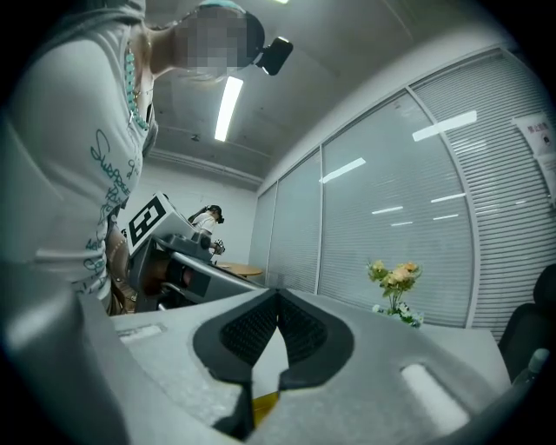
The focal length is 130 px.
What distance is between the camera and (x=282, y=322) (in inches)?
3.69

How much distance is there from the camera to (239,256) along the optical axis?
305.7cm

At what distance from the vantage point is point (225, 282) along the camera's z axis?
101mm

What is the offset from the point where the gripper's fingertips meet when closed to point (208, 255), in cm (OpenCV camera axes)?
(-9.1, -1.0, 6.6)

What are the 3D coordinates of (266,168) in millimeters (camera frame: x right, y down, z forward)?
(-312, -1499, 3330)

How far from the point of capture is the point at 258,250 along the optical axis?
2648mm

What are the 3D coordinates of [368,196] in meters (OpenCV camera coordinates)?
(0.685, -0.209, 0.869)

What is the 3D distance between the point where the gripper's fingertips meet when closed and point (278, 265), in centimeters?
182.7

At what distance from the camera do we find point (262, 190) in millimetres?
3148

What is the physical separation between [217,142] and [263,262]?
3058 millimetres

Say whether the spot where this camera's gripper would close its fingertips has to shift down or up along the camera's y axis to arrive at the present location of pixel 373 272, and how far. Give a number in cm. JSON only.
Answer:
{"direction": "down", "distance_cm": 14.2}

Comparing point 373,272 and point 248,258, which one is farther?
point 248,258

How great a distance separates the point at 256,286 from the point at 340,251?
3.492 ft

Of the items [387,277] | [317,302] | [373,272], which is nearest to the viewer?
[317,302]

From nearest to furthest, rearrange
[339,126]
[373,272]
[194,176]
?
1. [373,272]
2. [339,126]
3. [194,176]

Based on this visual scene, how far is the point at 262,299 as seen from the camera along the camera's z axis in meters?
0.09

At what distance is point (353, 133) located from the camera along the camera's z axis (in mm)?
1063

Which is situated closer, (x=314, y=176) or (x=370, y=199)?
(x=370, y=199)

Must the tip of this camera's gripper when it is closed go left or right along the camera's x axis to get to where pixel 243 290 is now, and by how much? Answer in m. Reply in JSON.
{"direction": "left", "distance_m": 0.022}

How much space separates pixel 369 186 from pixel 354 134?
2.043ft

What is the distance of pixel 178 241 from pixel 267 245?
2.24 metres

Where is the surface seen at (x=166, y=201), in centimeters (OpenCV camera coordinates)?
(-12.7, -2.7, 12.3)

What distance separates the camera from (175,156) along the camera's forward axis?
7.530 ft

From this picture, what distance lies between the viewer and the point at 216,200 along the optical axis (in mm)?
3190

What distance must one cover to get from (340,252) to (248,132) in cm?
322.5

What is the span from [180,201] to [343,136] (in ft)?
11.70

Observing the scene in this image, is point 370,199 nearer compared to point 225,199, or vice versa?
point 370,199
